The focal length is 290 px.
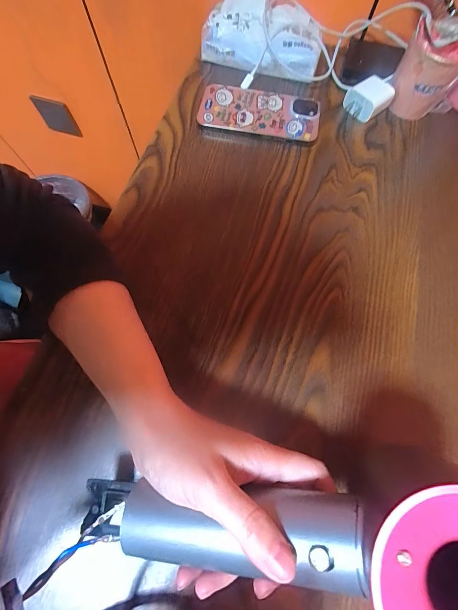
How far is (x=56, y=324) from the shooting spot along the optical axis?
0.227 meters

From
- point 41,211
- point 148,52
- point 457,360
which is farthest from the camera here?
point 148,52

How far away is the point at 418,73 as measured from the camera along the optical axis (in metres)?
0.285

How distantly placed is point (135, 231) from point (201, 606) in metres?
0.300

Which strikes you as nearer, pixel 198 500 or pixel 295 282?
pixel 198 500

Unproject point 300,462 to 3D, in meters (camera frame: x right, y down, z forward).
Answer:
(0.043, 0.093, 0.181)

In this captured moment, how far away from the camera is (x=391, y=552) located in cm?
12.4

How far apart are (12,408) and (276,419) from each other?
0.714ft

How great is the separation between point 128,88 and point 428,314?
1.190 metres

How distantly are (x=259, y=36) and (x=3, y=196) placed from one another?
0.331 metres

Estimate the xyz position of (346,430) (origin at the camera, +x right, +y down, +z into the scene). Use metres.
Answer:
(0.096, 0.099, 0.242)

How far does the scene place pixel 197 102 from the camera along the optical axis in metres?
0.326

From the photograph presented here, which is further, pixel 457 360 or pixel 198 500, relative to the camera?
pixel 457 360

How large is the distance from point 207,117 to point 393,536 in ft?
1.253

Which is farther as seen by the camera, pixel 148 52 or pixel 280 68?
pixel 148 52

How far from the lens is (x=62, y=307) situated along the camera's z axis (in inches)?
8.43

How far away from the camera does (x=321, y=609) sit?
0.214 m

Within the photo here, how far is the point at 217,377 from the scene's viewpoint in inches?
10.08

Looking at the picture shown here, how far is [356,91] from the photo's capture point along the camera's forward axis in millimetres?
312

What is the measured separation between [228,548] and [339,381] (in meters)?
0.145

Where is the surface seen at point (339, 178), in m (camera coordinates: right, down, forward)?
(0.124, -0.143, 0.309)

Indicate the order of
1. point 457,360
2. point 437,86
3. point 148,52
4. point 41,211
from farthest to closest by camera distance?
point 148,52, point 437,86, point 457,360, point 41,211

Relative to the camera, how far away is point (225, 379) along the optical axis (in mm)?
255
